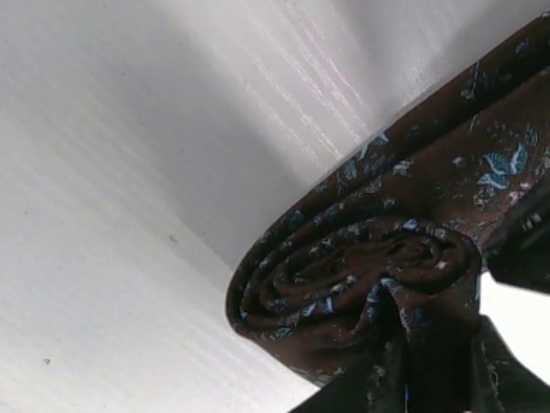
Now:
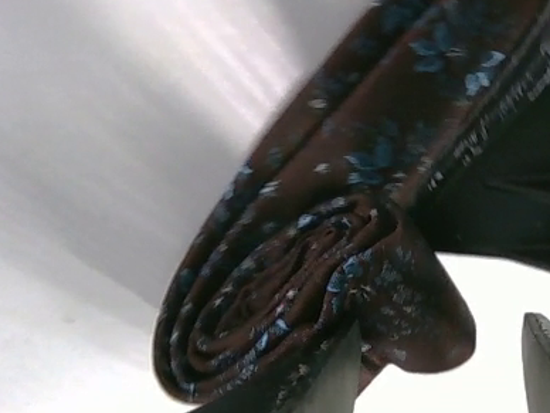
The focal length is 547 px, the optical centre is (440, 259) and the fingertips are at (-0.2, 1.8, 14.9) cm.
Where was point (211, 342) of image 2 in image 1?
[283, 283]
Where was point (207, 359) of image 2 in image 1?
[270, 298]
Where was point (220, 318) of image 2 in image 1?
[308, 264]
